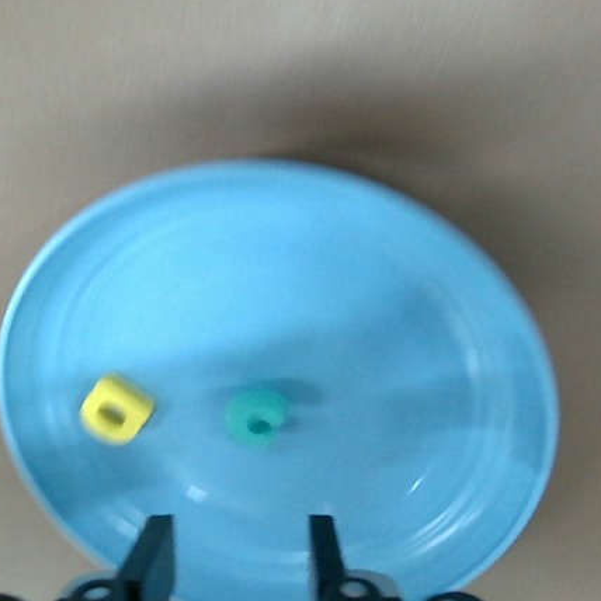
In the gripper's frame, the blue plate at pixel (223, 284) sits relative to its pointing line, up or down, at 7.9cm up.
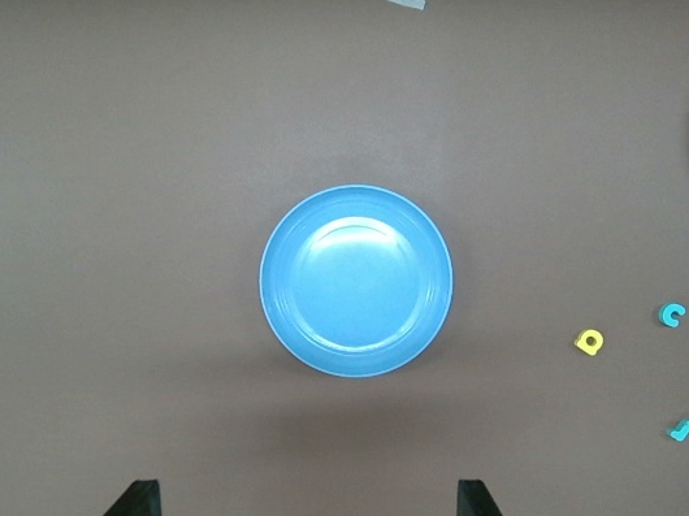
In the gripper's frame, the blue plate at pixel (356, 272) sits relative to its pointing line, up or down, at 5.9cm up.
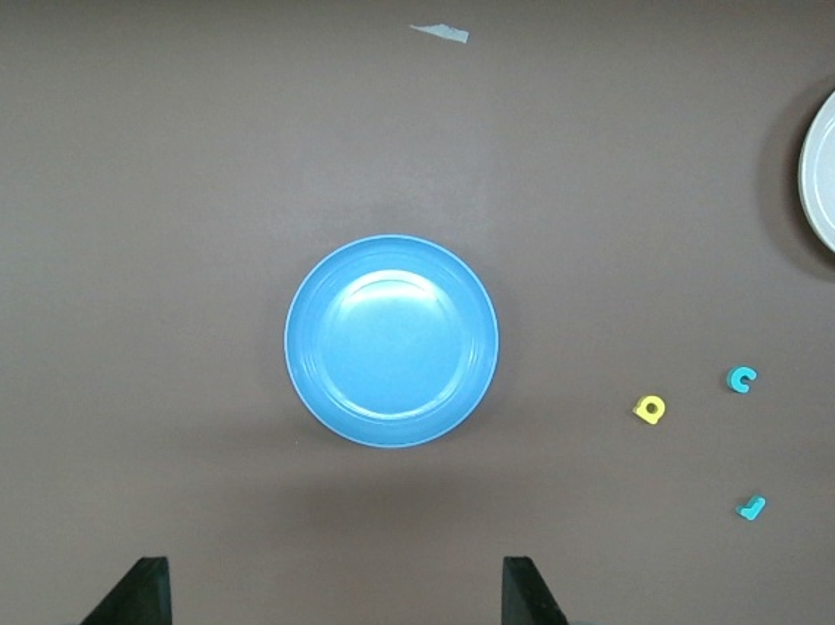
In the gripper's frame, the blue plate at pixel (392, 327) sits relative to its pointing line, up or down, at 5.6cm up.
